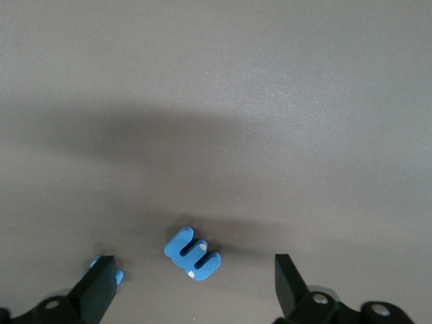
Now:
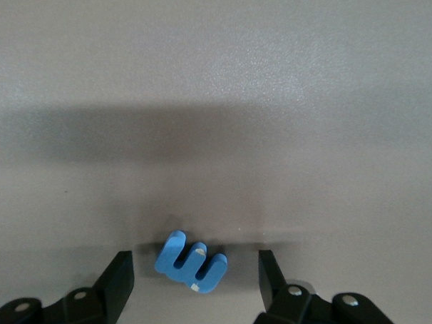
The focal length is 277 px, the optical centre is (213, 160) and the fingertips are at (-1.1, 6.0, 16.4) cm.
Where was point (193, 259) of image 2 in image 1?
[196, 252]
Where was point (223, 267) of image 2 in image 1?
[217, 263]
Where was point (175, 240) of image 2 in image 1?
[185, 233]
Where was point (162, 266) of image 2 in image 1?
[170, 251]
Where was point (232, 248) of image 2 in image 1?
[227, 250]
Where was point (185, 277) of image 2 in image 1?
[186, 264]
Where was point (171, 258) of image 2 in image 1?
[179, 247]
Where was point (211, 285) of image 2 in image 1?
[204, 275]
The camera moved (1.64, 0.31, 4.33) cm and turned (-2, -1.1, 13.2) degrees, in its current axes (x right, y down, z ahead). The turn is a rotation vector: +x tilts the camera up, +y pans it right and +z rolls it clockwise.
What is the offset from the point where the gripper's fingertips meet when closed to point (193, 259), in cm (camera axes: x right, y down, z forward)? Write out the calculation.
Same point in image 1: (196, 252)
Lens distortion: small
Without the rotation = (196, 252) rotated by (2, 1.1, -13.2) degrees = (222, 242)
Parallax in x = 222 − 193 = 29 px
Pixels from centre = 222 − 213 = 9 px
Depth = (focal length × move right − pixels from centre × move ahead) ÷ parallax = (277 × 1.64 − 9 × 4.33) ÷ 29 = (454.28 − 38.97) ÷ 29 = 415.31 ÷ 29 = 14.3 cm
Right of the camera = (x − centre x) × depth ÷ focal length = (193 − 213) × 14.3 ÷ 277 = -1.0 cm
Down from the camera = (y − centre y) × depth ÷ focal length = (259 − 160) × 14.3 ÷ 277 = 5.1 cm
From the fingertips = (right, down, depth) − fingertips = (-1.0, 5.1, 14.3) − (-1.1, 6.0, 16.4) = (0.1, -0.9, -2.1) cm
Between the fingers? maybe
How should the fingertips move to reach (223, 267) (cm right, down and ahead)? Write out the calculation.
Same point in image 1: (217, 263)
Lens distortion: small
Without the rotation = (217, 263) rotated by (2, 1.1, -13.2) degrees = (244, 248)
Parallax in x = 244 − 223 = 21 px
Pixels from centre = 244 − 213 = 31 px
Depth = (focal length × move right − pixels from centre × move ahead) ÷ parallax = (277 × 1.64 − 31 × 4.33) ÷ 21 = (454.28 − 134.23) ÷ 21 = 320.05 ÷ 21 = 15.2 cm
Right of the camera = (x − centre x) × depth ÷ focal length = (223 − 213) × 15.2 ÷ 277 = 0.5 cm
Down from the camera = (y − centre y) × depth ÷ focal length = (267 − 160) × 15.2 ÷ 277 = 5.9 cm
From the fingertips = (right, down, depth) − fingertips = (0.5, 5.9, 15.2) − (-1.1, 6.0, 16.4) = (1.6, -0.1, -1.2) cm
Between the fingers? yes
